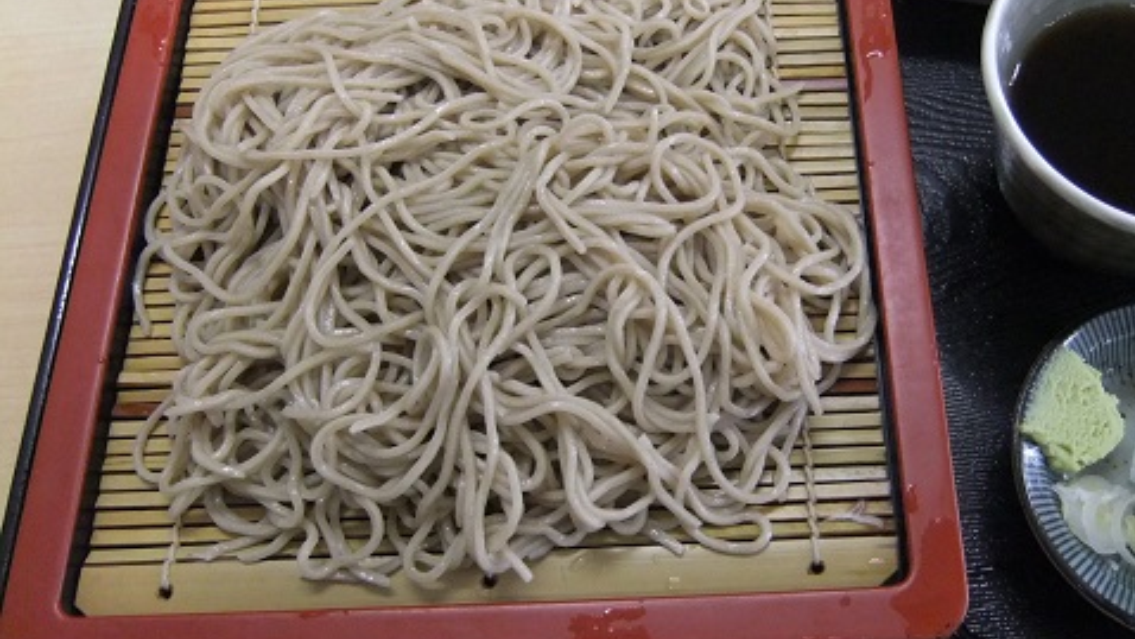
The z-distance from the camera to the pile of soba noodle seen at [499, 279] is 38.4 centimetres.
